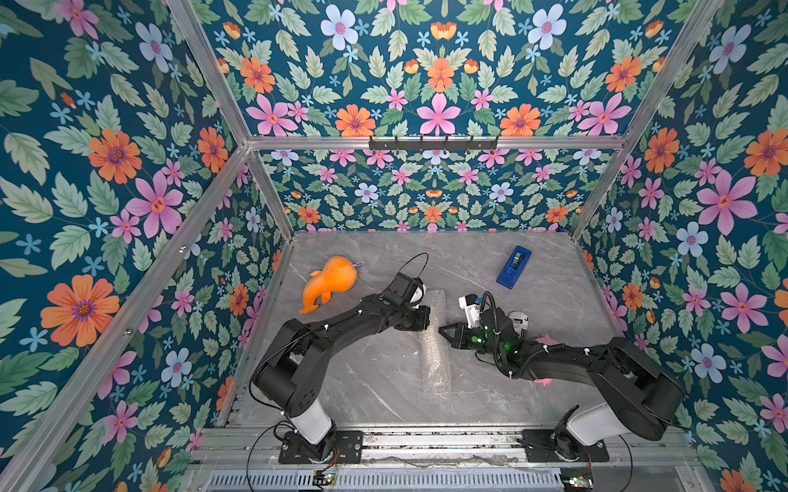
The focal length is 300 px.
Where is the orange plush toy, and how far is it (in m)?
(338, 274), 0.999 m
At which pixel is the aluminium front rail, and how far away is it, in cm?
(503, 447), 76.5 cm
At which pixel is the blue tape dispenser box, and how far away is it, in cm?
(508, 277), 102.5 cm
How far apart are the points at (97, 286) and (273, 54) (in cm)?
65.5
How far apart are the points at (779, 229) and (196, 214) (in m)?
1.240
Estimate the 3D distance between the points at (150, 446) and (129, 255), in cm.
40.8
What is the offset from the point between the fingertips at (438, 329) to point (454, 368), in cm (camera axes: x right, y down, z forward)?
4.7, 11.9, 2.2
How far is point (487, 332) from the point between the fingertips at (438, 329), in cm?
19.3
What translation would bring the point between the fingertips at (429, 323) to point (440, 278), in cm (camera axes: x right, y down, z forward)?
4.8, -12.4, 20.5
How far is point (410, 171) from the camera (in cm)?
105.0
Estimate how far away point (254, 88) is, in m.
0.837
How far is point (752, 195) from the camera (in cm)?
61.4
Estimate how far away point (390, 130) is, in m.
0.935
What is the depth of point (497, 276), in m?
1.084
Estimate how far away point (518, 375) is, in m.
0.662
